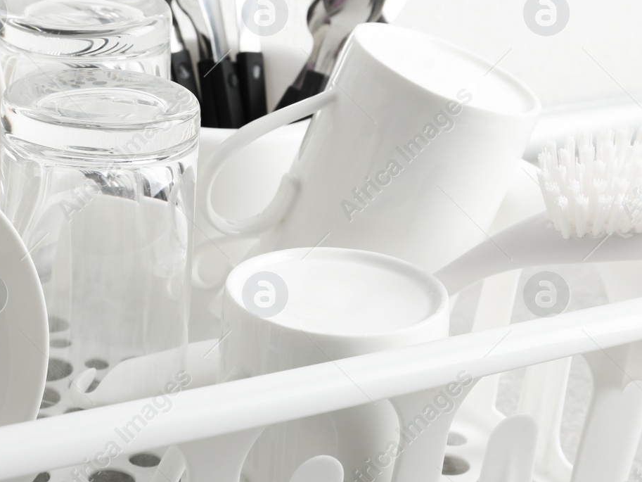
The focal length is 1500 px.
Query: will need to grip the white ceramic cup at (x=392, y=152), how wide is it
1: 15 inches
2: 4 inches
3: 2 inches
4: 8 inches
Result: 2
Query: The clear glass tumbler at (x=106, y=224) to the white ceramic cup at (x=392, y=152), how far?
1: 9 inches
2: 4 inches
Result: 2
Query: Can the hand, opened 5.4 inches, get around the clear glass tumbler at (x=106, y=224)?
1: No
2: Yes
Result: 2
